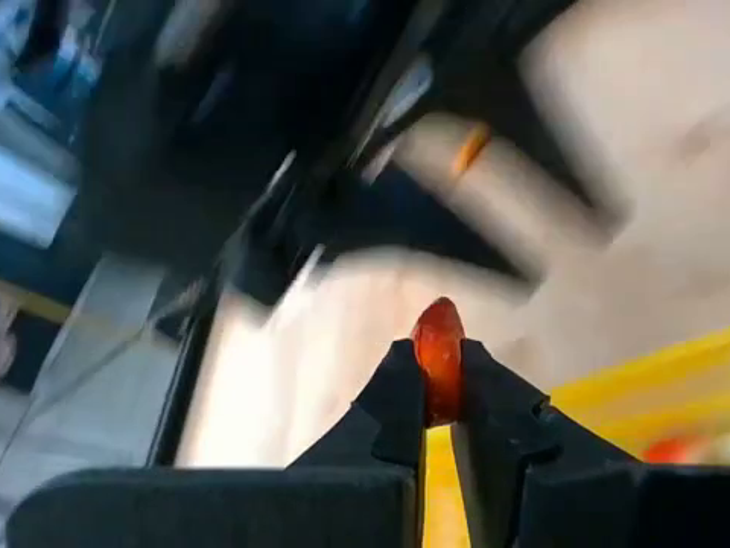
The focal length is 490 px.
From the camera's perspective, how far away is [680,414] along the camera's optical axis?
0.515ft

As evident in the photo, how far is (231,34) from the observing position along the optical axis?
0.115m

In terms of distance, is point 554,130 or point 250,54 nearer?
point 250,54

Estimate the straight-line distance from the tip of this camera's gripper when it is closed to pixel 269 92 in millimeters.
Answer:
79

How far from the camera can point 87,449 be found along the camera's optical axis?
3193 millimetres

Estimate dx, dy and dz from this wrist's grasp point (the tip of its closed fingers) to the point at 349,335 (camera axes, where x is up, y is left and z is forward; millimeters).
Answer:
(-26, 29, 266)

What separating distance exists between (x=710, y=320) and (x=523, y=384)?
167 millimetres

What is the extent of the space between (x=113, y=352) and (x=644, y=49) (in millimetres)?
4217

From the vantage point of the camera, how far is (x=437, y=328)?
0.330 ft

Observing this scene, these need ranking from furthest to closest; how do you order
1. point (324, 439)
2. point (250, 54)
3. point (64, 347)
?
point (64, 347)
point (250, 54)
point (324, 439)

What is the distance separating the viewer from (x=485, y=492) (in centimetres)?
7.8

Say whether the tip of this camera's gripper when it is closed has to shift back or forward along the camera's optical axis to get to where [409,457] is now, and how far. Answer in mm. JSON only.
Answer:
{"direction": "back", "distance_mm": 51}

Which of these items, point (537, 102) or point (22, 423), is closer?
point (537, 102)

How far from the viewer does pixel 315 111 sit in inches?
5.20

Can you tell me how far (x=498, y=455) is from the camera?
0.069 metres

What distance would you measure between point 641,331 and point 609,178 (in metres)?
0.102

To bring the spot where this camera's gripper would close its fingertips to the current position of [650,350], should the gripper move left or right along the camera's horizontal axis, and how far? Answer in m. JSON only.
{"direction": "right", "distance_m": 0.107}

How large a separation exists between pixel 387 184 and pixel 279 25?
0.234 ft

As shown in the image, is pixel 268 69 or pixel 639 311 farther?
pixel 639 311

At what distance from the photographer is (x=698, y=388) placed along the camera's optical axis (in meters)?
0.148

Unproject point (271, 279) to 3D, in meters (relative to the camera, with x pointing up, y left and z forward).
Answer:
(-0.002, 0.034, 0.186)

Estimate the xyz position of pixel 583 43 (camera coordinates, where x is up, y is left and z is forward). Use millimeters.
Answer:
(174, -165, 361)

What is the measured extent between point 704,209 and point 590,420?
12.9 cm

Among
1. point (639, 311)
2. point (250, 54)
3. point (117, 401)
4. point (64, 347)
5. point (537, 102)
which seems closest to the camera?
point (250, 54)

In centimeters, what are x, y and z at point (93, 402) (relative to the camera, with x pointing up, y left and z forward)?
(-91.0, 190.9, 358.5)

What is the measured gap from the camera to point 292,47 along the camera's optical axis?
0.123 m

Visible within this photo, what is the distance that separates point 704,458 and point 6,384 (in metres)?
4.143
